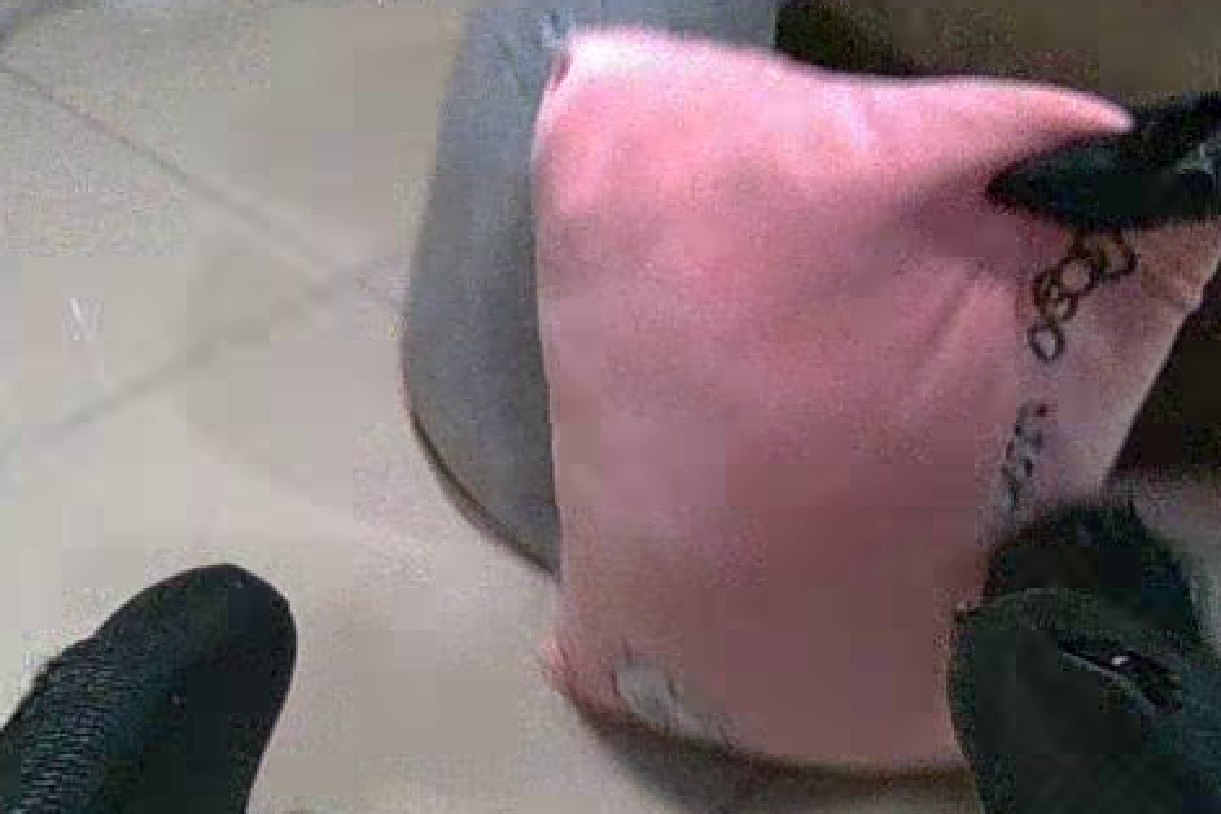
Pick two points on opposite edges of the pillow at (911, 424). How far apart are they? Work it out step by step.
Actual size ≈ 23.9 cm
Endpoints: (548, 375), (1115, 452)
Size in the image = √((1115 - 548)² + (452 - 375)²) = 572 px
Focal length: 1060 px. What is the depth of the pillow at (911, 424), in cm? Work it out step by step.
Distance = focal length · actual size / size in the image = 1060 · 23.9 / 572 = 44.3 cm
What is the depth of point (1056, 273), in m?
0.39
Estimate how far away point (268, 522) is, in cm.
77.0
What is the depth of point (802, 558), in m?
0.47
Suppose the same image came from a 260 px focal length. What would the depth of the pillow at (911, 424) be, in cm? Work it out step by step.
Distance = focal length · actual size / size in the image = 260 · 23.9 / 572 = 10.9 cm
